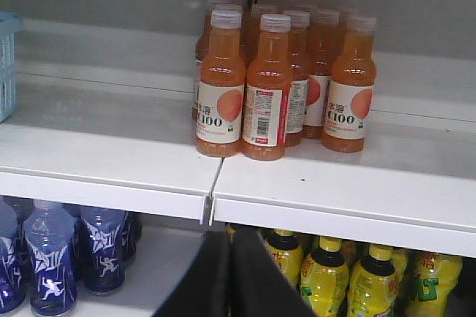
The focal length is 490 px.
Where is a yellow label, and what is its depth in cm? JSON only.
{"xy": [323, 284], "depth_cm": 70.1}
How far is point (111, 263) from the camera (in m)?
0.843
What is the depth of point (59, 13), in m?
0.896
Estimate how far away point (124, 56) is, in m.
0.907
